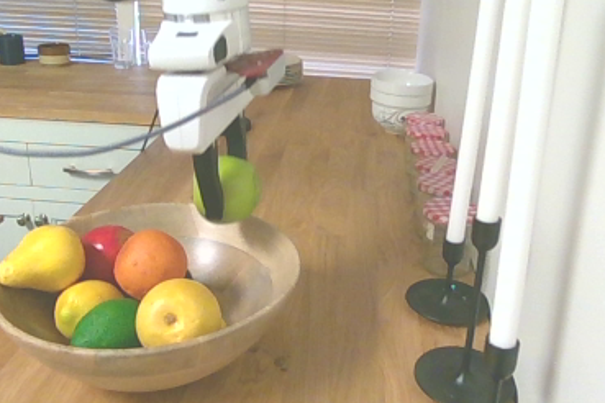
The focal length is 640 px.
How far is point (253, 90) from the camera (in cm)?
75.8
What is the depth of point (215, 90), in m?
0.65
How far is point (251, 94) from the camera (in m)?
0.75
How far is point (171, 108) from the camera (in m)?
0.60
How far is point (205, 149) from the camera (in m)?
0.65
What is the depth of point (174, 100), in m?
0.59
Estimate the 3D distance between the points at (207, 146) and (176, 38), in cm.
11.3
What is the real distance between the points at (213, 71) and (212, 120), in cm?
5.3
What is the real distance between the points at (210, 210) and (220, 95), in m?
0.13
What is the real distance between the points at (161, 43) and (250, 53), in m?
0.16
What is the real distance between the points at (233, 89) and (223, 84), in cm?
2.4
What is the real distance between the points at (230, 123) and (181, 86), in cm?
14.9
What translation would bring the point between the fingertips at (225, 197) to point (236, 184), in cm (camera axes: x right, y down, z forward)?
1.0, -1.4, 2.8
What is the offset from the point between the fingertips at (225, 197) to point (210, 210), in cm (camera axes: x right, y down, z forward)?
-1.1, 1.2, -3.8
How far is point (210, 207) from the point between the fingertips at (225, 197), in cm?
4.3
